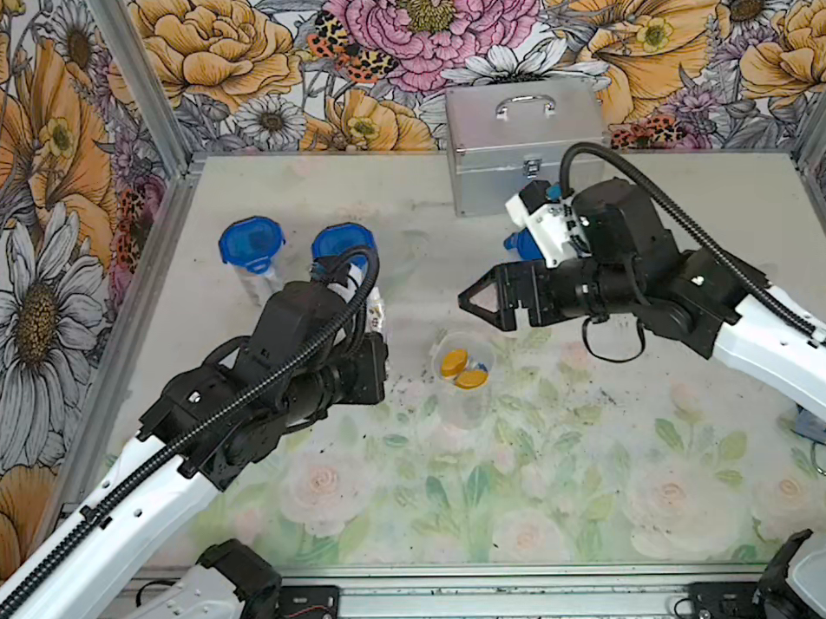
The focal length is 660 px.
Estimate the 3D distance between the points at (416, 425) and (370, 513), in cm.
12.5
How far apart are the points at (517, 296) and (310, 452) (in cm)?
42.6
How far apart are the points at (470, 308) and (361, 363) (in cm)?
12.5
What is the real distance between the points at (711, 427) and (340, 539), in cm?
51.1
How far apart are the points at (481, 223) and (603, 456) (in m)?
0.437
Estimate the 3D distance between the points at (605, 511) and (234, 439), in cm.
53.2
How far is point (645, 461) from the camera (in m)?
0.877
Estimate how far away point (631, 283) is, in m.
0.563
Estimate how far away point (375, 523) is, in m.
0.825
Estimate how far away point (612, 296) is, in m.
0.614
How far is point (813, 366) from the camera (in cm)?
48.3
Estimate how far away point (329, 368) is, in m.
0.612
